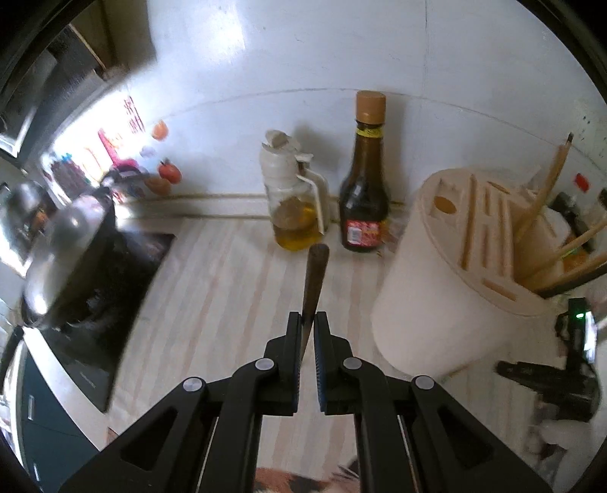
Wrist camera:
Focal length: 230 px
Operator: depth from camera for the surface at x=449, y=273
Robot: Approximately 11.6cm
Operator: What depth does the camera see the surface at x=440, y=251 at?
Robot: Approximately 11.9cm
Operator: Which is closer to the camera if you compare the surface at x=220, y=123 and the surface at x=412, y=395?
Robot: The surface at x=412, y=395
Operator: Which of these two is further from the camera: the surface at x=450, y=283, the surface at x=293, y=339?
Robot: The surface at x=450, y=283
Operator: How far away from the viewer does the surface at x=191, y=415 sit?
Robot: Approximately 4.9cm
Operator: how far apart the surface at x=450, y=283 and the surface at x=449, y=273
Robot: Approximately 0.8cm
